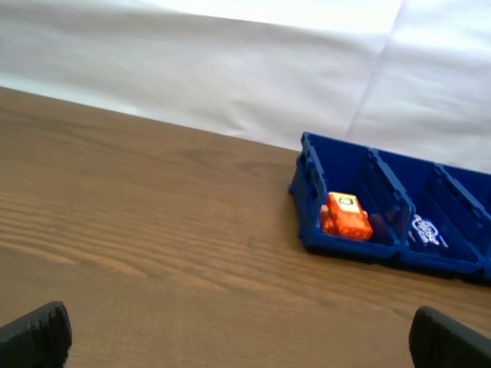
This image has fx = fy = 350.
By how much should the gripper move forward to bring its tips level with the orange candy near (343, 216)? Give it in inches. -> about 11 inches
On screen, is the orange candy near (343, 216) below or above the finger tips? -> above
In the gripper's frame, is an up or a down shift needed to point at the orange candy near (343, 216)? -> down
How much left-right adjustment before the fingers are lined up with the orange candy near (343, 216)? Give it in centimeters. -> 10 centimeters to the right
